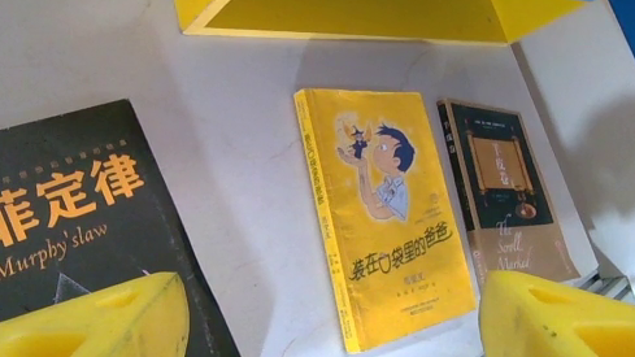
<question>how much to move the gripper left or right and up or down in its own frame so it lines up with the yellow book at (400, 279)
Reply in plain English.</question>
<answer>To center the yellow book at (400, 279) on the tool axis, the gripper moves 5.8 cm right and 23.7 cm down.</answer>
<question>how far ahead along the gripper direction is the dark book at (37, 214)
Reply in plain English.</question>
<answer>The dark book at (37, 214) lies ahead of the gripper tips, along the gripper axis, by 14.9 cm.</answer>
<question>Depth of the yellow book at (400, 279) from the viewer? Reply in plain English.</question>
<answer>The distance between the camera and the yellow book at (400, 279) comes out to 41.9 cm.</answer>
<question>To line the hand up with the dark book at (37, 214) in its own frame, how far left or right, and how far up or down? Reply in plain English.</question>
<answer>The sideways and vertical offset from the gripper's axis to the dark book at (37, 214) is 15.7 cm left and 9.7 cm down.</answer>
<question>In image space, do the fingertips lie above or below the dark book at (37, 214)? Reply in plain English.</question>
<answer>In the 2D image, the fingertips are below the dark book at (37, 214).</answer>
